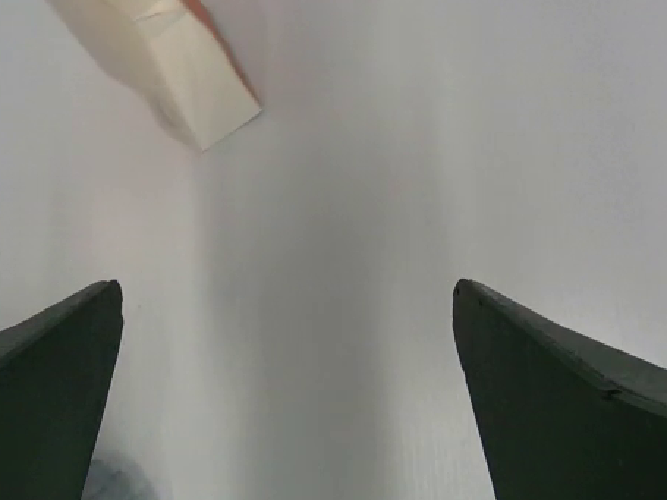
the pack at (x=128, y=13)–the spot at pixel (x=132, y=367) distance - 23cm
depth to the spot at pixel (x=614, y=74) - 35cm
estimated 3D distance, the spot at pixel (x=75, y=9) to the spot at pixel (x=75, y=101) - 14cm
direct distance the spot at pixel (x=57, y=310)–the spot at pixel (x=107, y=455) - 31cm
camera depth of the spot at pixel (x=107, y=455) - 38cm
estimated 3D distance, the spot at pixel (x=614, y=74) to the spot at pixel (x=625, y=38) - 2cm
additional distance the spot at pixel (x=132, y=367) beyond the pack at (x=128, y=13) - 8cm
